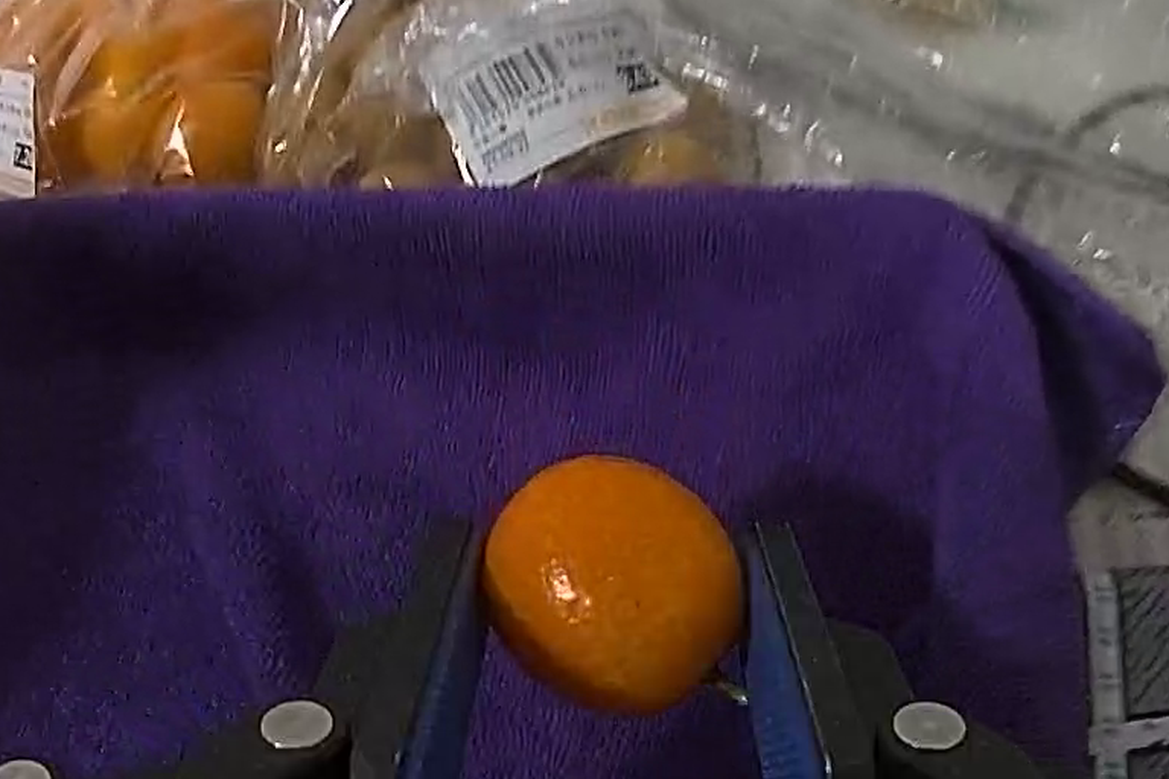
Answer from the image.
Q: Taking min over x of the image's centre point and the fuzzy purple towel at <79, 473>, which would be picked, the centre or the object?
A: The object.
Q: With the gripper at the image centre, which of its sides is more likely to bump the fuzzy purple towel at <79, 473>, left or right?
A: Left.
